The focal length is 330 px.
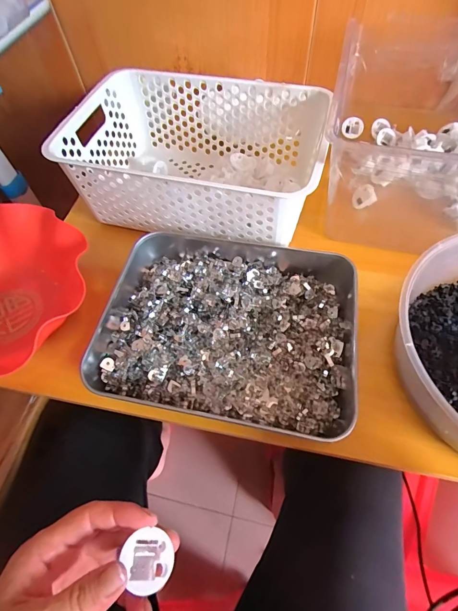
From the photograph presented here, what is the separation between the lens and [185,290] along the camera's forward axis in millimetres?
378

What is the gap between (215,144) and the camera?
0.509 metres

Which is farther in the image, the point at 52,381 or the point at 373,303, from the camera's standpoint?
the point at 373,303

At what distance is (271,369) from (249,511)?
528 millimetres

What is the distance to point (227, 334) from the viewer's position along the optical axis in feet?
1.177

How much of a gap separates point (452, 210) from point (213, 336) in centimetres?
35.4

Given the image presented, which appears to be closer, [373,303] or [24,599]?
[24,599]

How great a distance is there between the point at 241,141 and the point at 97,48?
39.3 centimetres

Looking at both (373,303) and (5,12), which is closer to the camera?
(373,303)

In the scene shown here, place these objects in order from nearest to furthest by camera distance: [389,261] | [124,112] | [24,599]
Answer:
[24,599]
[389,261]
[124,112]

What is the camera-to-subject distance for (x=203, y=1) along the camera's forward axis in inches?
20.83

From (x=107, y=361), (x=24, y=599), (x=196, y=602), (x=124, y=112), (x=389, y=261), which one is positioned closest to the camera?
(x=24, y=599)

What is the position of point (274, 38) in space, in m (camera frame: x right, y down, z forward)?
(0.075, -0.442, 0.552)

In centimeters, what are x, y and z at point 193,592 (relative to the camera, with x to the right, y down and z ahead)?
(-6.6, 53.2, 61.9)

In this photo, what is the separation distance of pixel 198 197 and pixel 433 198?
33.0 cm

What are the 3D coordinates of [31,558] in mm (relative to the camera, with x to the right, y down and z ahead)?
(-118, 151, 200)

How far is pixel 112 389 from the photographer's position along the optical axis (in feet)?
1.079

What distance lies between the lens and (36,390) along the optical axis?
344 millimetres

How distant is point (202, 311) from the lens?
36.4cm

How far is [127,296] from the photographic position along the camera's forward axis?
1.258ft

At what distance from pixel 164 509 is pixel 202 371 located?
0.534 metres

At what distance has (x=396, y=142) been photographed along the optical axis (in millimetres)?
518

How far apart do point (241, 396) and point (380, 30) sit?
0.576 metres
